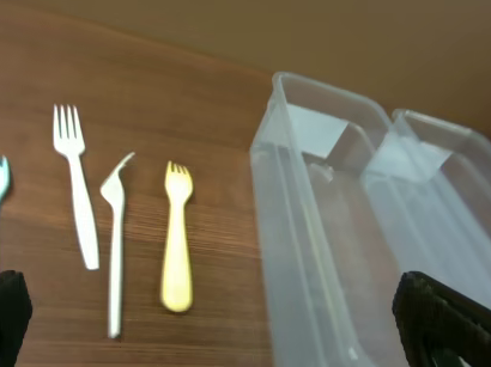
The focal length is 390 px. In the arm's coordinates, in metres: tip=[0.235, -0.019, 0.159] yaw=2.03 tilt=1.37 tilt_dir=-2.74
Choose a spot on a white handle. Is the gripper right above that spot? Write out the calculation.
White handle: at (83, 206)
Where the gripper would land: below the picture
Gap right in the picture ≈ -0.062 m
Gap up in the picture ≈ 0.168 m
Picture right, in the arm's axes = (cos(yaw), sin(yaw)) = (cos(2.03), sin(2.03)) = (-0.443, 0.896)
Picture up, in the arm's axes = (-sin(yaw), cos(yaw)) = (-0.896, -0.443)
Move = gap right × picture right + gap up × picture up = -0.062 × (-0.443, 0.896) + 0.168 × (-0.896, -0.443) = (-0.123, -0.130) m
New position = tip + move = (0.235, -0.019) + (-0.123, -0.130) = (0.112, -0.149) m
Length of the move = √((-0.123)² + (-0.130)²) = 0.179 m
Lined up (within 0.02 m)? 0.179 ≥ 0.02, so no
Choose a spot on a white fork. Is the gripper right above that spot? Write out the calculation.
White fork: at (66, 127)
Where the gripper would land: below the picture
Gap right in the picture ≈ -0.104 m
Gap up in the picture ≈ 0.266 m
Picture right, in the arm's axes = (cos(yaw), sin(yaw)) = (cos(2.03), sin(2.03)) = (-0.443, 0.896)
Picture up, in the arm's axes = (-sin(yaw), cos(yaw)) = (-0.896, -0.443)
Move = gap right × picture right + gap up × picture up = -0.104 × (-0.443, 0.896) + 0.266 × (-0.896, -0.443) = (-0.192, -0.211) m
New position = tip + move = (0.235, -0.019) + (-0.192, -0.211) = (0.043, -0.230) m
Length of the move = √((-0.192)² + (-0.211)²) = 0.285 m
Lined up (within 0.02 m)? 0.285 ≥ 0.02, so no
